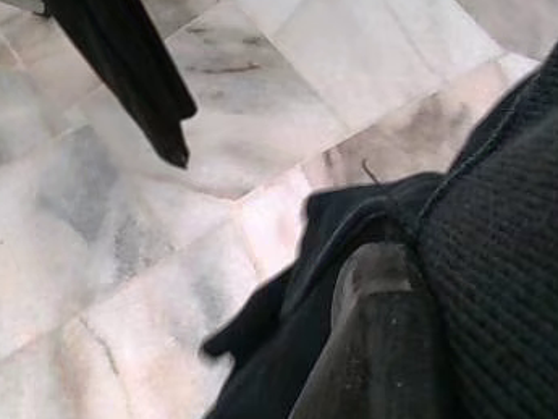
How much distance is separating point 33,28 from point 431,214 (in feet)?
3.459

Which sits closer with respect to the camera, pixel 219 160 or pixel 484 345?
pixel 484 345

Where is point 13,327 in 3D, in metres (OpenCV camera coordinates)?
(-0.326, 0.148, 0.827)

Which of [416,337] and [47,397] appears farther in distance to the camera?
[47,397]

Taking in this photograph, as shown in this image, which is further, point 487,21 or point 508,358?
point 487,21

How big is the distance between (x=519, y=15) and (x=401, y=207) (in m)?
1.014

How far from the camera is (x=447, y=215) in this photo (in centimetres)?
8.1

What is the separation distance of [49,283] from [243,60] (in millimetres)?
417

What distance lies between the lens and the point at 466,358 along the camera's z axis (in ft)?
0.201

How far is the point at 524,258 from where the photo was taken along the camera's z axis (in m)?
0.061

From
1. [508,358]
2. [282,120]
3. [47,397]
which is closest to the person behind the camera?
[508,358]

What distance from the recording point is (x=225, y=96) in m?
0.961

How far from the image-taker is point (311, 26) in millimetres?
1007

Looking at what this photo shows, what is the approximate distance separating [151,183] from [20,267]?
7.75 inches

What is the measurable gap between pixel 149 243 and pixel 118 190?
9.2cm

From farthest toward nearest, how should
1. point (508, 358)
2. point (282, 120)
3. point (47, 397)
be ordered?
point (282, 120)
point (47, 397)
point (508, 358)

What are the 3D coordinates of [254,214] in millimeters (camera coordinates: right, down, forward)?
(-30, 8, 874)

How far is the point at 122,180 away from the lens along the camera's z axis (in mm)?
907

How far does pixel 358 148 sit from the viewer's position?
910 millimetres

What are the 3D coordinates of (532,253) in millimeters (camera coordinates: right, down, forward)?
(25, 4, 61)

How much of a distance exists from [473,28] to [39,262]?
27.81 inches

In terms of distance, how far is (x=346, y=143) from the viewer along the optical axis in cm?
91.5

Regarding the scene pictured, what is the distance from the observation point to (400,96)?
942mm
